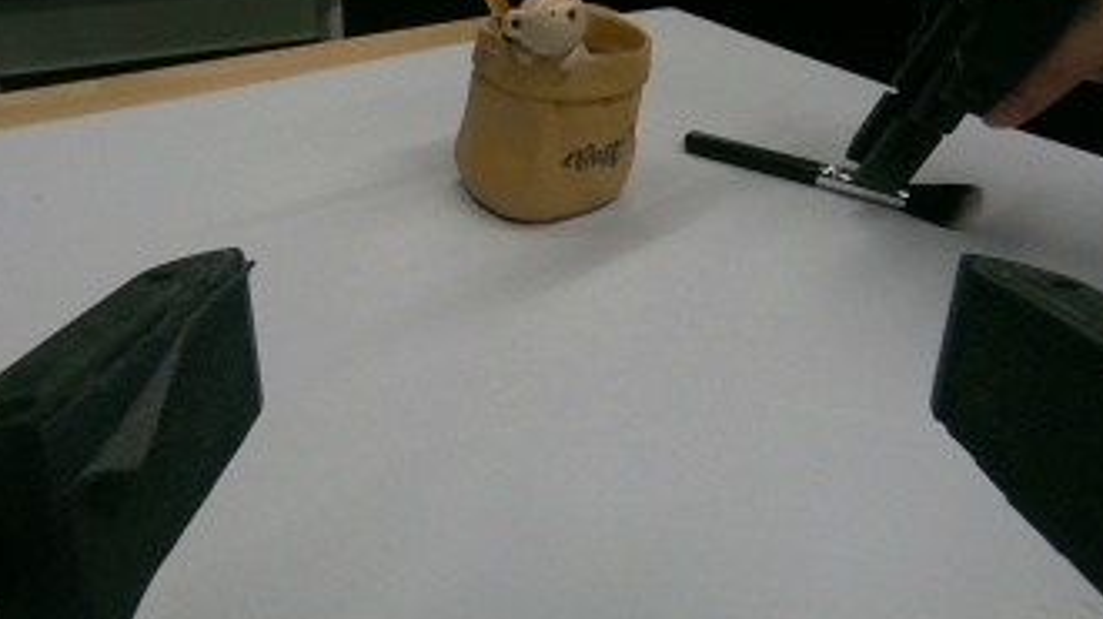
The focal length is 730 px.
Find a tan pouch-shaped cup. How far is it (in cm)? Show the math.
Pixel: (546, 138)
Endpoints: (470, 99), (635, 126)
Apparent size = √((635 − 470)² + (126 − 99)²) = 167 px
True size ≈ 7.5 cm
Depth = focal length × true size / apparent size = 730 × 7.5 / 167 = 32.8 cm
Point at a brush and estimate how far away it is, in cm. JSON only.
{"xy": [944, 202], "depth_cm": 36.5}
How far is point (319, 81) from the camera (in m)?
0.44
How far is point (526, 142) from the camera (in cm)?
30.9
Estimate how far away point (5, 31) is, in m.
1.41
